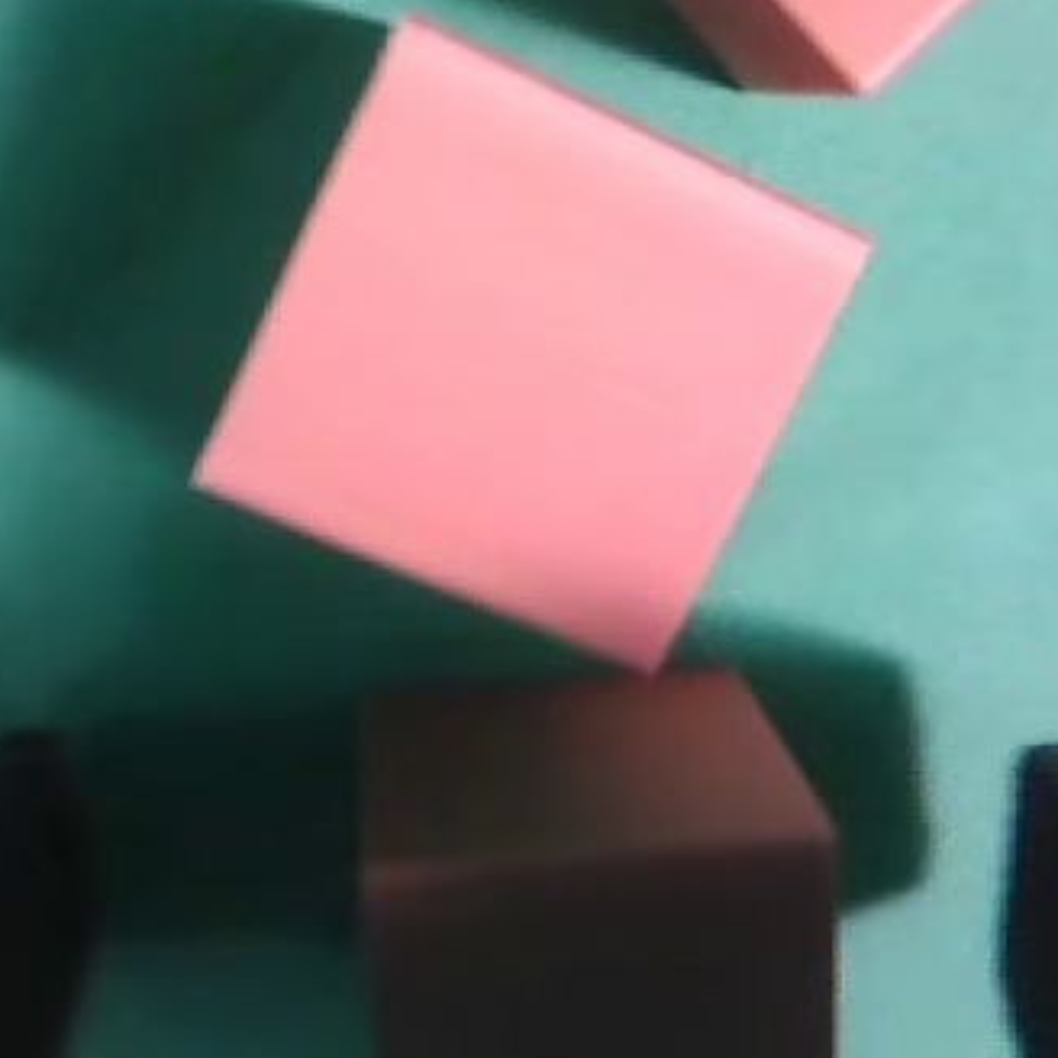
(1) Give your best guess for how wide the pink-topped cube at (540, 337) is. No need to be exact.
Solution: 3 cm
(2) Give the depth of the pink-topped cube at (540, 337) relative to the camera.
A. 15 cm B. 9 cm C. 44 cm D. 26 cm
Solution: B
